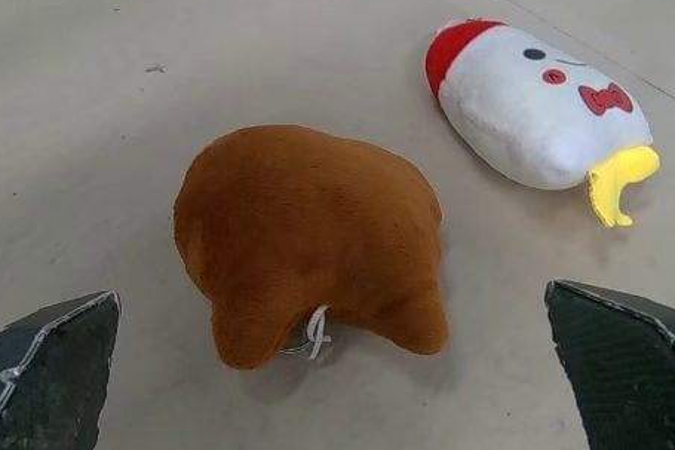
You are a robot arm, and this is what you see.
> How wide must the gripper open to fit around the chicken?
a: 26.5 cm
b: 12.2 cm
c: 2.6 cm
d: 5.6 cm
d: 5.6 cm
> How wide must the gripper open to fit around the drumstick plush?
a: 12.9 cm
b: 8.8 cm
b: 8.8 cm
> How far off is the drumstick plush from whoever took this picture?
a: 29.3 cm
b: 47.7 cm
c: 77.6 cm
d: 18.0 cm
d: 18.0 cm
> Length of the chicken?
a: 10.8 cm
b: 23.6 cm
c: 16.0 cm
a: 10.8 cm
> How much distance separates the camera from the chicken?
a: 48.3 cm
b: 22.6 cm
b: 22.6 cm
